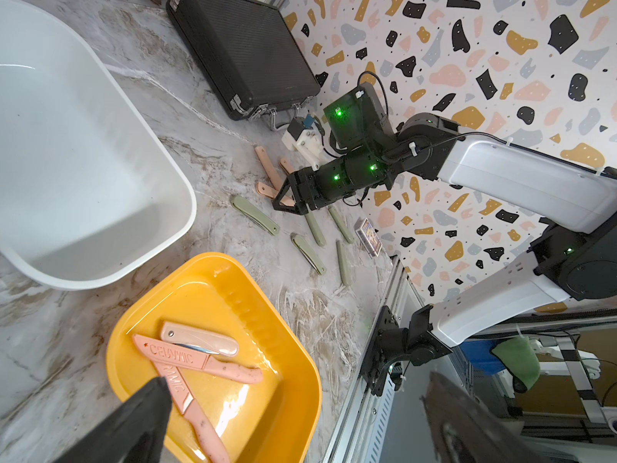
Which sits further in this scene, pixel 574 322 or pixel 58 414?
pixel 574 322

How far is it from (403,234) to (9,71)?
0.805 m

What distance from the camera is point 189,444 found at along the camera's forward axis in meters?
0.257

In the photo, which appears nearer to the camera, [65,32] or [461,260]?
[65,32]

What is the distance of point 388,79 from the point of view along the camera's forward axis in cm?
64.4

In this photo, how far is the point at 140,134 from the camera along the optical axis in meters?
0.281

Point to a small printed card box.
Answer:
(367,237)

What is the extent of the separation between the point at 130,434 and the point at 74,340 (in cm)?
23.0

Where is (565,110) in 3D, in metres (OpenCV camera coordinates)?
(0.507, -0.224, 0.546)

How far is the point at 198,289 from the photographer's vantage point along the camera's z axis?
316 mm

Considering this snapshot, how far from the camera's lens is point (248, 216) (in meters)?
0.425

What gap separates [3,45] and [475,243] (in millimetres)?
894

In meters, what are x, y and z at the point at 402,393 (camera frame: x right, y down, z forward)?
(0.213, 0.347, 0.591)

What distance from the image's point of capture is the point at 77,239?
24.9 centimetres

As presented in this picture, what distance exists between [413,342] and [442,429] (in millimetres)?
486

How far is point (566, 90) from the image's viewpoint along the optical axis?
21.12 inches

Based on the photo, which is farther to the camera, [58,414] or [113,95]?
[113,95]

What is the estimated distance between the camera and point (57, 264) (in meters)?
0.232
